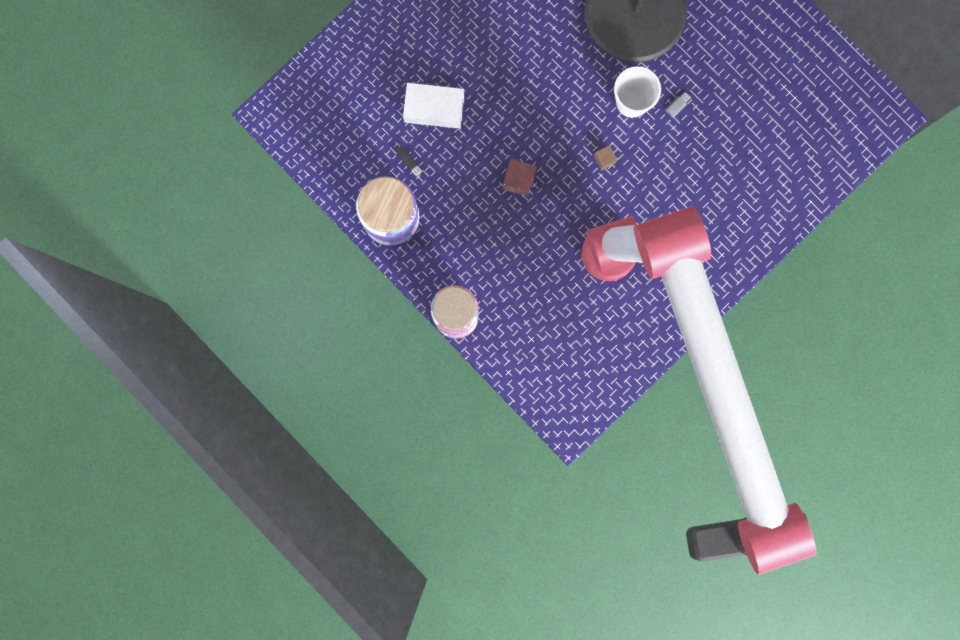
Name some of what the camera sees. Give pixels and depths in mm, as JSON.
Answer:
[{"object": "USB stick", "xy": [677, 105], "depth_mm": 2182}, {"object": "block", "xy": [519, 177], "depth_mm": 2142}]

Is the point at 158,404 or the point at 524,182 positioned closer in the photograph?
the point at 158,404

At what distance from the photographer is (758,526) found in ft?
5.275

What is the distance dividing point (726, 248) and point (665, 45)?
1.065 ft

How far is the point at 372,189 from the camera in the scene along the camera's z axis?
2045mm

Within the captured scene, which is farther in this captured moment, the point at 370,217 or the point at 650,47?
the point at 650,47

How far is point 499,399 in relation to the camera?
2.871 m

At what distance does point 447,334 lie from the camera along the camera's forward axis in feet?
6.901

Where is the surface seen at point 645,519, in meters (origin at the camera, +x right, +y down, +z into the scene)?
(0.331, 0.399, 2.853)

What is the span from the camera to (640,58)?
2.181 meters

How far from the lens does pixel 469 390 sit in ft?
9.424

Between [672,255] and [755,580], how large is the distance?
1.443 meters

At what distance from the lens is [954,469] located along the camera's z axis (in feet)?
9.383

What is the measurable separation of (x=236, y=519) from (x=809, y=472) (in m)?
1.153

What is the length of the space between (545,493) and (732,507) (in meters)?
0.376

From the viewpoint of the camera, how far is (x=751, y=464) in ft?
5.238

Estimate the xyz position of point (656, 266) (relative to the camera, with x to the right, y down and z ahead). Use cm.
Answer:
(19.5, -5.9, 157.4)

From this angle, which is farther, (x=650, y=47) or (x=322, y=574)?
(x=650, y=47)
